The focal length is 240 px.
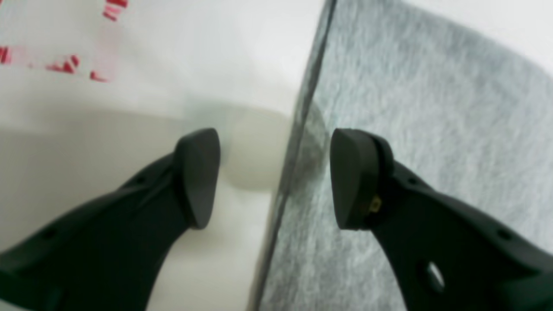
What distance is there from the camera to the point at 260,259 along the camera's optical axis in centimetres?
12.5

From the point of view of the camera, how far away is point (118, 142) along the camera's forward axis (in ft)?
0.380

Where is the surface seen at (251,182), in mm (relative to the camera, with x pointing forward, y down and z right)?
(125, 13, -16)

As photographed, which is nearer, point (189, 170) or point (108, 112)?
point (189, 170)

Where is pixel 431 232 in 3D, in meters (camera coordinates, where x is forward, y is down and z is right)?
(0.065, 0.021, 0.042)

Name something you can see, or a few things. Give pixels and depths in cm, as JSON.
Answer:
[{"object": "t-shirt", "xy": [432, 108], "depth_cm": 14.0}]

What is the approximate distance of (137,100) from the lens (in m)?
0.118

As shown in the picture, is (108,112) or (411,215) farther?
(108,112)

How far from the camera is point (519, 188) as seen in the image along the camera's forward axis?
0.148 m

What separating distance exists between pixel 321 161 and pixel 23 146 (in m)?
0.147

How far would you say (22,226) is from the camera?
10.9 cm

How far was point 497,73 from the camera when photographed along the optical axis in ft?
0.482

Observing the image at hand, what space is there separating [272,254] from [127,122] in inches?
3.97

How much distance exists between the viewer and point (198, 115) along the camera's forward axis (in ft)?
0.400

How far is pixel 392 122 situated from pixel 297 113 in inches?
2.22

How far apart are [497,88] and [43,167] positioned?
0.259 m

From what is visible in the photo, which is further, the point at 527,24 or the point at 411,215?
the point at 527,24

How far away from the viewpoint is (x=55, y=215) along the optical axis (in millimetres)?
111
